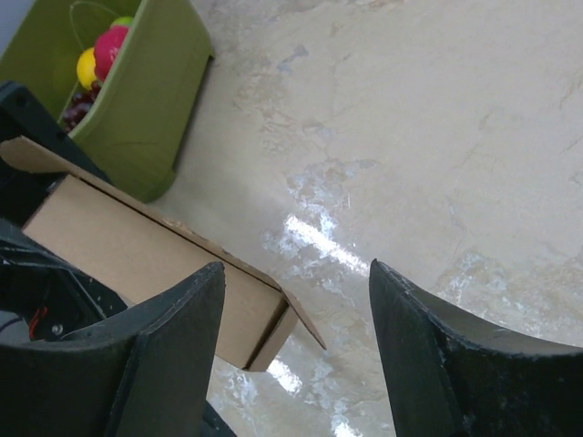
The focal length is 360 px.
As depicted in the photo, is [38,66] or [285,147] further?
[38,66]

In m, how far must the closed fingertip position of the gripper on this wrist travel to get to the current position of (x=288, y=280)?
0.269

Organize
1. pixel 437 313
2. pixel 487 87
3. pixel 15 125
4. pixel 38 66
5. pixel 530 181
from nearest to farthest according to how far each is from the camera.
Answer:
pixel 437 313, pixel 15 125, pixel 530 181, pixel 487 87, pixel 38 66

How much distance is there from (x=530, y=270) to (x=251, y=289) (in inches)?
10.76

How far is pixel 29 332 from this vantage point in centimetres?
51.1

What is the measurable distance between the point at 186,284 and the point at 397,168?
1.162 feet

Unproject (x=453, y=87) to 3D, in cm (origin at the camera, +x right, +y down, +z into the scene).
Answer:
(19.1, -16.8, 43.9)

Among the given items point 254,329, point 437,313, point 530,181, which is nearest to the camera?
point 437,313

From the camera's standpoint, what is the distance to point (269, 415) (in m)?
0.363

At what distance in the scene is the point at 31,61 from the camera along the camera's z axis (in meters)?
0.579

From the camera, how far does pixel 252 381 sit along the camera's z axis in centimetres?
38.2

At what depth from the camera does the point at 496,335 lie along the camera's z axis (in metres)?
0.071

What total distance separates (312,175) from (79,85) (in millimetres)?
494

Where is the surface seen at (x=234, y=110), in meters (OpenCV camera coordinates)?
(-0.100, -0.177, 0.559)

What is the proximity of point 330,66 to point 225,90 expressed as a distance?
178 millimetres

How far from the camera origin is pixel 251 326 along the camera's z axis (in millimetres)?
206

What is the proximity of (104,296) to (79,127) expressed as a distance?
0.786ft

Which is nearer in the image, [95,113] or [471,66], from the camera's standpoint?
[95,113]

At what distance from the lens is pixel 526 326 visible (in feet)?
1.038

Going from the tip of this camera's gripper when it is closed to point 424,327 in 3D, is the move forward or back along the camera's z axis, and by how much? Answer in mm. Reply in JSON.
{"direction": "back", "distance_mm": 67}

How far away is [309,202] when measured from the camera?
17.55 inches

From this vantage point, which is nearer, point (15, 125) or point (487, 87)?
point (15, 125)

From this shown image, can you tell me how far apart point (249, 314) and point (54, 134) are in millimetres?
205

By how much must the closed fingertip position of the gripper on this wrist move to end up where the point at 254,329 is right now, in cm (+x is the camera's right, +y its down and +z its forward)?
(-2.4, 4.2, 5.6)

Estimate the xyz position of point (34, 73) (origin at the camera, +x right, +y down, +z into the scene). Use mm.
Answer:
(-436, -249, 583)

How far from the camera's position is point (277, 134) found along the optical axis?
509mm

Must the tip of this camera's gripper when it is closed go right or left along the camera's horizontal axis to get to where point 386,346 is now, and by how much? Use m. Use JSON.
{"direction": "right", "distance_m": 0.031}
